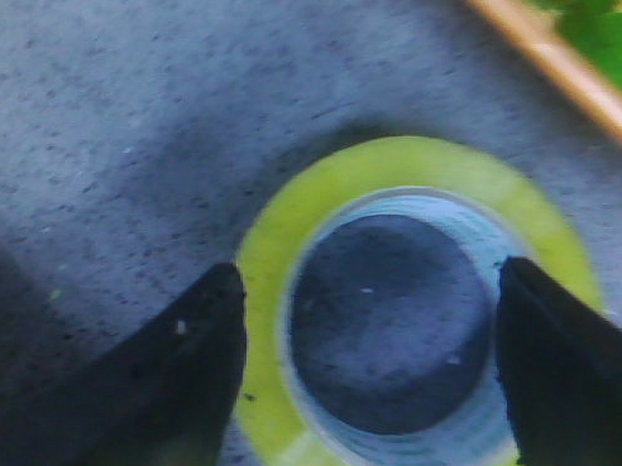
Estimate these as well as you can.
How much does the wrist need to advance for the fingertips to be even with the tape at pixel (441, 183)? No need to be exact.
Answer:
Around 3 in.
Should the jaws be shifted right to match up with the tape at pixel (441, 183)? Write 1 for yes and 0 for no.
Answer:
1
